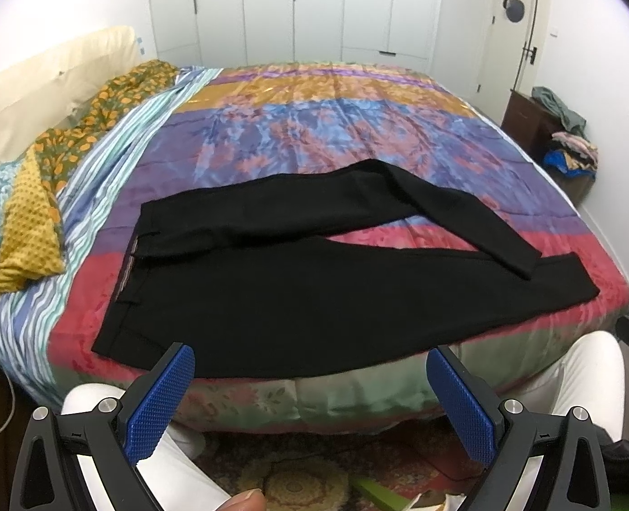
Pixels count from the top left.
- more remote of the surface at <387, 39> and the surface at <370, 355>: the surface at <387, 39>
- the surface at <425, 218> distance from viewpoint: 50.2 centimeters
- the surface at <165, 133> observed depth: 72.9 centimeters
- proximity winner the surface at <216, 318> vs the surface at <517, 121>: the surface at <216, 318>
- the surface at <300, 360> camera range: 30.7 centimeters
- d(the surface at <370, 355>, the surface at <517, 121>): 216.4 centimeters
